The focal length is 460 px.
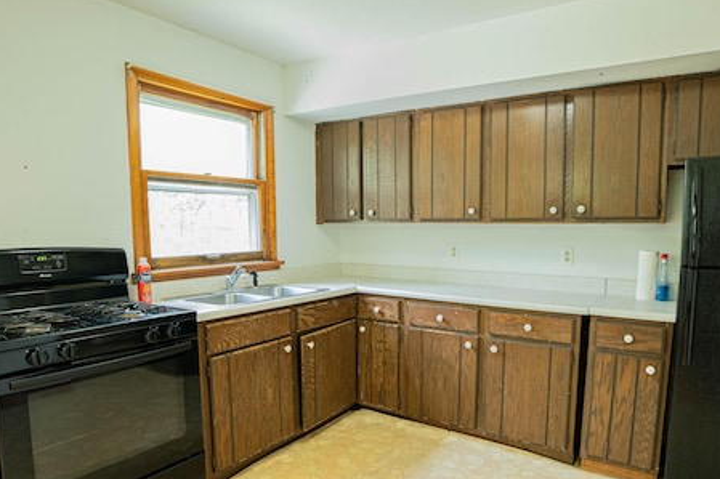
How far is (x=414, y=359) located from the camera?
3.01 metres

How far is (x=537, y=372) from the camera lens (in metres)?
2.53

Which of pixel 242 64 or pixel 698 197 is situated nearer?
pixel 698 197

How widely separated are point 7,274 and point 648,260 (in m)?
3.21

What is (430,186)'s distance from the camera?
127 inches

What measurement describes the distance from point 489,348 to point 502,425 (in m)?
0.47

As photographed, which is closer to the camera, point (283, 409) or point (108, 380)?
point (108, 380)

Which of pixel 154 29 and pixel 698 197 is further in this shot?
pixel 154 29

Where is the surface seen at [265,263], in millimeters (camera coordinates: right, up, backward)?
(-660, -184, -3394)

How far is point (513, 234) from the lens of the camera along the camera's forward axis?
10.4ft

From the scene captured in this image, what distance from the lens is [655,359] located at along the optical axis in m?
2.17

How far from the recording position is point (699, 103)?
7.45 feet

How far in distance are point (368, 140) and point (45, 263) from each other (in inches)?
84.2

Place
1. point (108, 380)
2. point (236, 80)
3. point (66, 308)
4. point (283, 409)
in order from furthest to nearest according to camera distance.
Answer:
point (236, 80)
point (283, 409)
point (66, 308)
point (108, 380)

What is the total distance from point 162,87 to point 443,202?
1.84 m

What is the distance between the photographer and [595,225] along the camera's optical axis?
284 centimetres

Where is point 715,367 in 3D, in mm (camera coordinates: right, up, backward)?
(1629, -586, -1928)

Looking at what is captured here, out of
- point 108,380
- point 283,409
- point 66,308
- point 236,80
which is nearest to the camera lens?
point 108,380

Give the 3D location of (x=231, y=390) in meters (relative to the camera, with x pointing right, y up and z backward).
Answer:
(-0.67, -0.80, -2.47)

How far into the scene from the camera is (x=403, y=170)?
3.35 m

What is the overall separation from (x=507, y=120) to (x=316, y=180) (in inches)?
63.4

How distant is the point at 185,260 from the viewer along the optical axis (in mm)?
3000

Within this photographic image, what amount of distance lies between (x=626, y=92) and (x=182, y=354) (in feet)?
8.75
